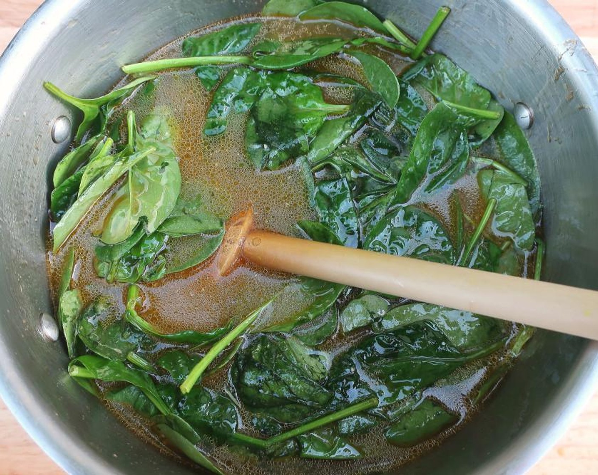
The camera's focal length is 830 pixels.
The direct distance between the spinach leaf at pixel (398, 363) and the wilted spinach leaf at pixel (445, 322) works out to 1.0 inches.
The green spinach stem at pixel (184, 63) has a depth from the camera of 13.8 inches.
The spinach leaf at pixel (398, 363) is at a depth of 13.1 inches.
Seen from the camera, the green leafy vegetable at pixel (145, 188) lies at a depth of 13.2 inches.
The 3D distance between the spot at pixel (451, 329) and the green leafy vegetable at pixel (145, 188) comes to 5.4 inches.
From where the picture was taken, the spot at pixel (235, 299) is about 13.5 inches away.
The scene depth at the wilted spinach leaf at pixel (445, 322) is 13.1 inches.
The estimated depth of the spot at pixel (210, 175) from the camera is 13.8 inches.
